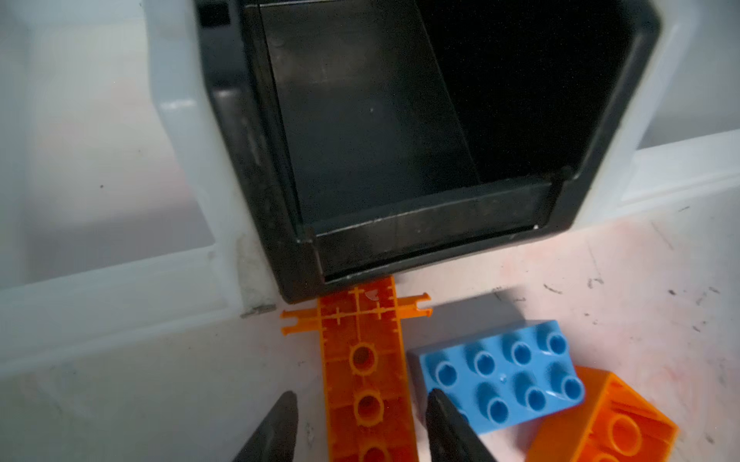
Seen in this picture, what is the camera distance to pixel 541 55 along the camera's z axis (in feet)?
0.313

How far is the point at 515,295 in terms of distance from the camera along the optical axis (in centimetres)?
13.1

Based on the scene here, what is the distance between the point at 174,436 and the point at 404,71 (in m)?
0.202

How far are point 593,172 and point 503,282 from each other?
59 mm

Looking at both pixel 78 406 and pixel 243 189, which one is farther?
pixel 78 406

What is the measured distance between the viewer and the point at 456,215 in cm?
9.2

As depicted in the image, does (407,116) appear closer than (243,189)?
No

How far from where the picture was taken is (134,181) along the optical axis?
12.3 centimetres

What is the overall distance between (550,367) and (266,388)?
0.120 m

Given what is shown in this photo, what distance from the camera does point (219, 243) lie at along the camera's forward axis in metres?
0.073

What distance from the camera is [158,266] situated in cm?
7.6

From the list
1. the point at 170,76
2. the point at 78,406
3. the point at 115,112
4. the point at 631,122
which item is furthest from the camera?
the point at 115,112

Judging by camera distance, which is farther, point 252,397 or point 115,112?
point 115,112

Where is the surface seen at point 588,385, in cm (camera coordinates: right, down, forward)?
(9.6, 5.4, 10.9)

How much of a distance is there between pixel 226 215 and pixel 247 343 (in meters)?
0.068

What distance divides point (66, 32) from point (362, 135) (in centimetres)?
16.2

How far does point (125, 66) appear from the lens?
136 millimetres

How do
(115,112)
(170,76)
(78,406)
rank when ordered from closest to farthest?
(170,76) → (78,406) → (115,112)

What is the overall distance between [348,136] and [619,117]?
10.6cm

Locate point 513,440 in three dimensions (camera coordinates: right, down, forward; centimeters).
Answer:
(6.8, 8.1, 11.6)

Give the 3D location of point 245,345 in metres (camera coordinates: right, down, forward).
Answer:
(-0.051, 0.040, 0.114)

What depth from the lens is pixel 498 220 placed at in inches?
3.88

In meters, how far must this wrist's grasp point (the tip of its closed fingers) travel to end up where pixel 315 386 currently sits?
0.028

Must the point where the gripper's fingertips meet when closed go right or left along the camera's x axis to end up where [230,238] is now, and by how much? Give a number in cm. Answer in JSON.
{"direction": "left", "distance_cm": 3.7}

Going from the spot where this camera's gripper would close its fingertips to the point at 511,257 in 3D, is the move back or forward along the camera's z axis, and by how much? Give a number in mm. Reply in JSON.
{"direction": "forward", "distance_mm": 41}

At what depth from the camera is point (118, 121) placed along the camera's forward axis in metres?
0.129

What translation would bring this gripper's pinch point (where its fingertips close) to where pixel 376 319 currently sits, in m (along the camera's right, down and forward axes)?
(0.006, -0.024, 0.006)
